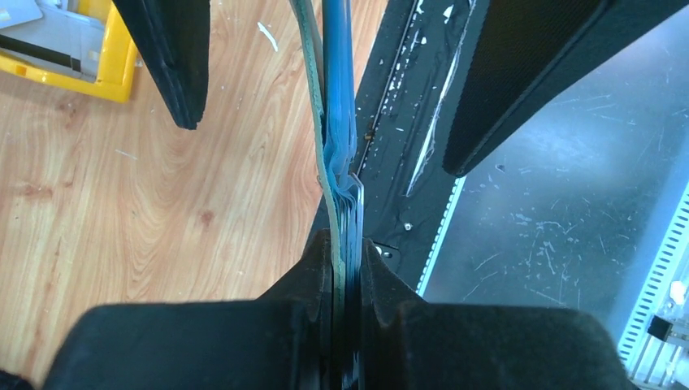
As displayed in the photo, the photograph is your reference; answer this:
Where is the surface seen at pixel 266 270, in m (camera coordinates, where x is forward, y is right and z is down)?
(0.413, -0.099, 0.085)

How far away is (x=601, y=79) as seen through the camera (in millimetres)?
449

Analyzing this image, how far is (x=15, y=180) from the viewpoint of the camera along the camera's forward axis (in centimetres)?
35.1

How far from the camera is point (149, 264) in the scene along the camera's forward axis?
38.8 cm

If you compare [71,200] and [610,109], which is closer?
[71,200]

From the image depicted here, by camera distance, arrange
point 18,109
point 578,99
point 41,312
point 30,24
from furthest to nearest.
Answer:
1. point 578,99
2. point 41,312
3. point 18,109
4. point 30,24

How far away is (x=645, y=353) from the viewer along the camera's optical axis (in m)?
0.537

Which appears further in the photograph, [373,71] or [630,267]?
[630,267]

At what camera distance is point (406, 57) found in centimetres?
40.3

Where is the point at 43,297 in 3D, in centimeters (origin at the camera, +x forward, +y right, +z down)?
(37.3, -33.1, 10.7)

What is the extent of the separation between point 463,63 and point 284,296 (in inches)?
15.95

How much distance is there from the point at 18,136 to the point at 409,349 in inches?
18.36

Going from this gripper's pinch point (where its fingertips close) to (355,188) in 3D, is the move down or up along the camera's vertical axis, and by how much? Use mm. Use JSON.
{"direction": "up", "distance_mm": 22}

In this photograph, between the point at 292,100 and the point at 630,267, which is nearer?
the point at 292,100

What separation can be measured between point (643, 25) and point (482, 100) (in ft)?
0.124

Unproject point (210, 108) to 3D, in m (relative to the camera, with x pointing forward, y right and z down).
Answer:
(0.374, -0.150, -0.096)

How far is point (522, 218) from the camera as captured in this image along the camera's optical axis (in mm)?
460

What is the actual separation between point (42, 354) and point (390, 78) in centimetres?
49.5

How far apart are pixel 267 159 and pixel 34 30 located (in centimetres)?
23.2

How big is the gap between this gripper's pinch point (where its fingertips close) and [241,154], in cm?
27.4

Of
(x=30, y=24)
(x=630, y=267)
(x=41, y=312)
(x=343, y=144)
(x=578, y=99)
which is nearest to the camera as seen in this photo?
(x=343, y=144)

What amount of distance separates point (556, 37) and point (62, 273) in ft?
1.567

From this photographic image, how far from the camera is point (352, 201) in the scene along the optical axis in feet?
0.342

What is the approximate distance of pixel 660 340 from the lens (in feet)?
1.673

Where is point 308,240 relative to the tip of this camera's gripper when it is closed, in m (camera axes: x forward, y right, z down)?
(0.268, -0.050, 0.031)

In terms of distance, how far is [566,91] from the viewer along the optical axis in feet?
1.450

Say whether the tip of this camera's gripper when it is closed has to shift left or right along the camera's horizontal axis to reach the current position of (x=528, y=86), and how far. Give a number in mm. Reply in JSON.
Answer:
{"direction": "right", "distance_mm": 42}
